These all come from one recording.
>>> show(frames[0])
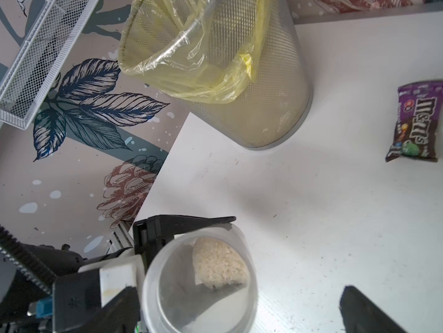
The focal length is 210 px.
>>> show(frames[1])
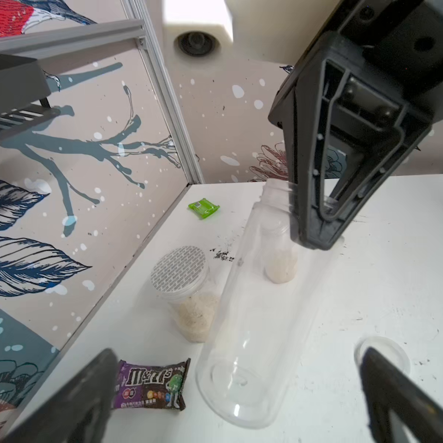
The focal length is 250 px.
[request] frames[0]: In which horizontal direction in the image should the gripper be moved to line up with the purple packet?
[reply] Right
